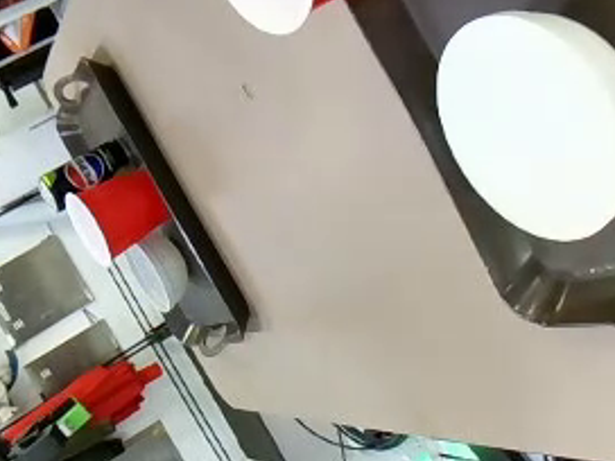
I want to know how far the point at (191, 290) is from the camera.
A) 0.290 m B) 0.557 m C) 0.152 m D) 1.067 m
D

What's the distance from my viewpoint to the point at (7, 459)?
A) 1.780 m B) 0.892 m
B

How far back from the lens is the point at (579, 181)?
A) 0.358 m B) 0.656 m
A

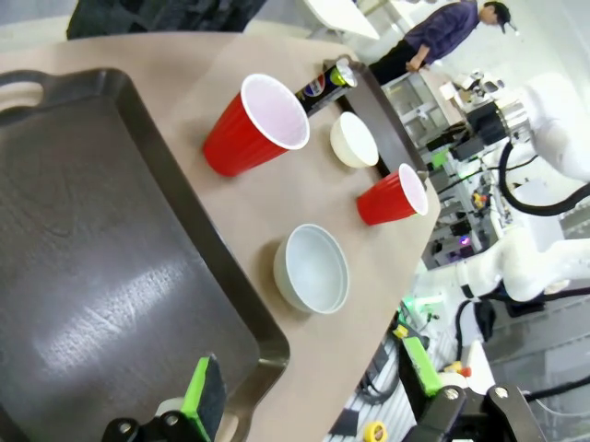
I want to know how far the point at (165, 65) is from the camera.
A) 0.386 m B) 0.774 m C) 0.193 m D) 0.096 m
A

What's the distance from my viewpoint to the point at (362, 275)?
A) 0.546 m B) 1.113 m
A

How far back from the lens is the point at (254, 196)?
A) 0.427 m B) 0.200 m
A

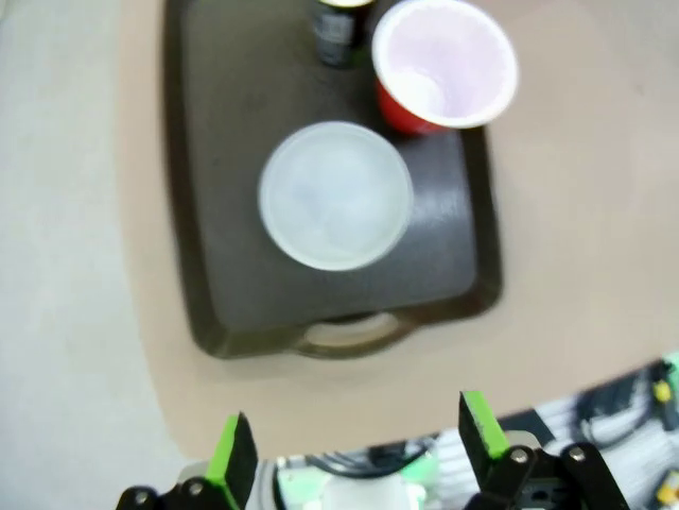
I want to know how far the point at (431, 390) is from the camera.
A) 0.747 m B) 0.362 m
B

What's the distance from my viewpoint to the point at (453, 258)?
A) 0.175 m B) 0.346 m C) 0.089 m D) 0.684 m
B

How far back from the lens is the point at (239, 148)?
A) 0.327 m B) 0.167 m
A

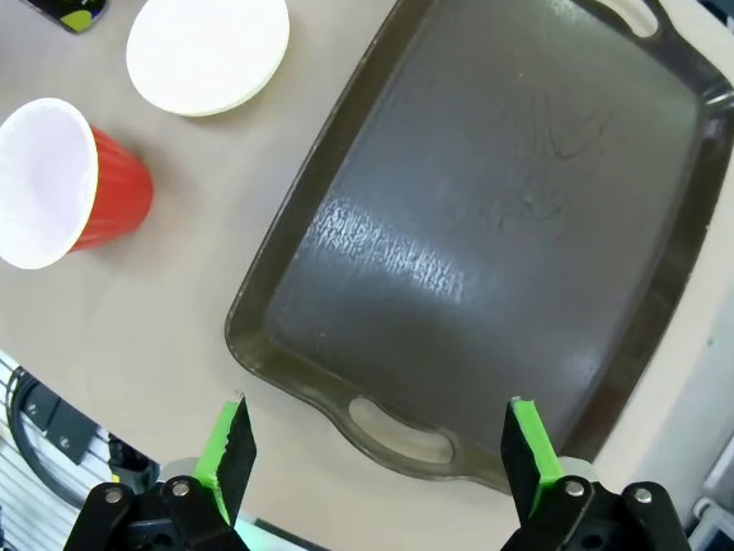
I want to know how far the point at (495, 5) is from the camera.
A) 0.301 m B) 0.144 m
A

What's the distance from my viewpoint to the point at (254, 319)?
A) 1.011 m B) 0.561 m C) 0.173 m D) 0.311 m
D

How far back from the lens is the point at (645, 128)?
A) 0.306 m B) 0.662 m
A

